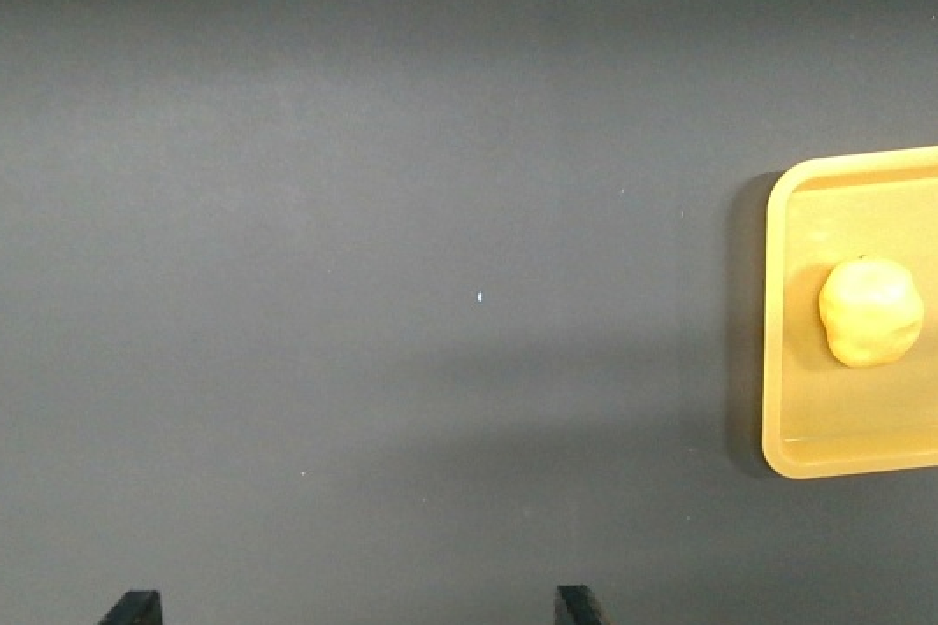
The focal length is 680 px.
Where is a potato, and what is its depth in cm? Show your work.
Location: (872, 311)
Edges: (860, 258), (883, 364)
Span in the image = sqrt((883 - 860)^2 + (364 - 258)^2) = 108 px
Actual span: about 8.7 cm
Depth = focal length * actual span / span in the image = 680 * 8.7 / 108 = 54.8 cm
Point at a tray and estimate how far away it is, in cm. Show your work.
Location: (784, 431)
Edges: (861, 155), (861, 473)
Span in the image = 473 - 155 = 318 px
Actual span: about 26.6 cm
Depth = focal length * actual span / span in the image = 680 * 26.6 / 318 = 56.9 cm
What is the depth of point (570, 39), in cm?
52.6
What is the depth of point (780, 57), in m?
0.528
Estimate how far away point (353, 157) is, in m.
0.545
